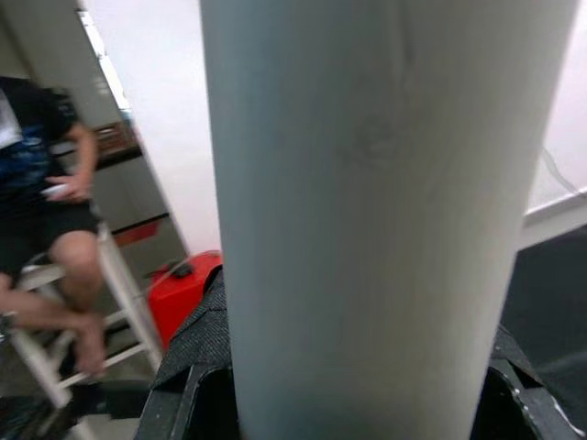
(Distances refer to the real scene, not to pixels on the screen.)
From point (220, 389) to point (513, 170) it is 2 in.
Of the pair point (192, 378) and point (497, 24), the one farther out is point (192, 378).
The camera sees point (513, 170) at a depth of 2 in.
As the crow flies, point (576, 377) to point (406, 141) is 13 in.
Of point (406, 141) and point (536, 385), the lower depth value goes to point (406, 141).
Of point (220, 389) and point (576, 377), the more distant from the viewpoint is point (576, 377).
